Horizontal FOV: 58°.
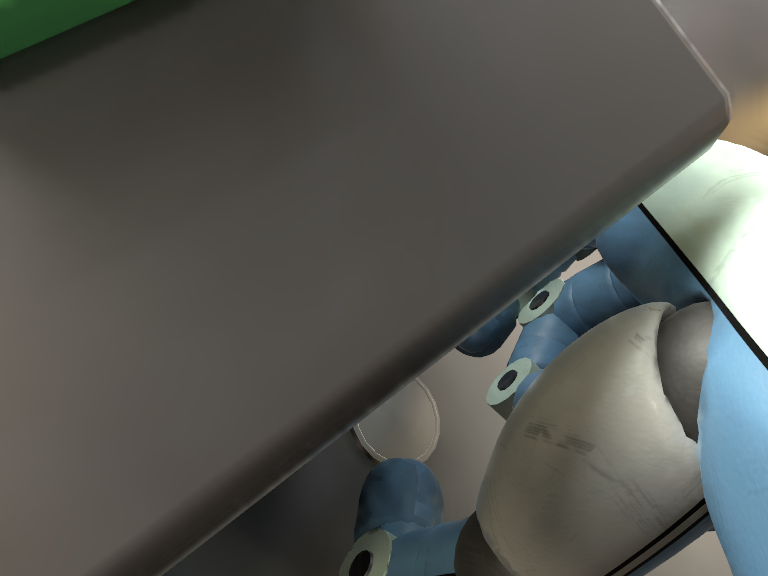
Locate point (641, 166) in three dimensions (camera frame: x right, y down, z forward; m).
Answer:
(0.027, -0.013, 0.071)

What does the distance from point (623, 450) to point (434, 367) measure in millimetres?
99

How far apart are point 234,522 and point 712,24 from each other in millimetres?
363

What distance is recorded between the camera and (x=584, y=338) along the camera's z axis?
0.271 feet

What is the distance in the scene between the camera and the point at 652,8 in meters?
0.076

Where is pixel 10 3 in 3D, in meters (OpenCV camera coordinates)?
(-0.028, -0.021, 0.051)

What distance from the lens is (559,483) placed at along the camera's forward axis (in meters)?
0.078

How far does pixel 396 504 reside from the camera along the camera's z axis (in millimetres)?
120

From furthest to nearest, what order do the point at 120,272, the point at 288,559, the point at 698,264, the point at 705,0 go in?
1. the point at 705,0
2. the point at 288,559
3. the point at 698,264
4. the point at 120,272

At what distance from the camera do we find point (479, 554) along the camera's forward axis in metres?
0.091

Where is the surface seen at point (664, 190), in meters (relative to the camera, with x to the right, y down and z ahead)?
(0.038, -0.013, 0.094)

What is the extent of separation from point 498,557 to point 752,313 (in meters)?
0.044

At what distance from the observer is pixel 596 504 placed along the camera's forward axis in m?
0.076

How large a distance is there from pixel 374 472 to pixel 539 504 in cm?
5.3

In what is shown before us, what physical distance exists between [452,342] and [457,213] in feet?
0.039

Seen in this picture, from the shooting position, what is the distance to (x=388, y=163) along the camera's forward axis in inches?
2.47

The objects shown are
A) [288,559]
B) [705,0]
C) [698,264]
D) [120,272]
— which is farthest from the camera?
[705,0]

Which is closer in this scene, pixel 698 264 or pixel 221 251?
pixel 221 251

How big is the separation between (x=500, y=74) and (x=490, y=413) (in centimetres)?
12.0

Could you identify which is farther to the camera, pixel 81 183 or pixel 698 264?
pixel 698 264

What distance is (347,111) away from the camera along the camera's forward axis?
63 mm

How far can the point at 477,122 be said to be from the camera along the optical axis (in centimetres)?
6.6

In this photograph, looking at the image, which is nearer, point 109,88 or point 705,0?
point 109,88
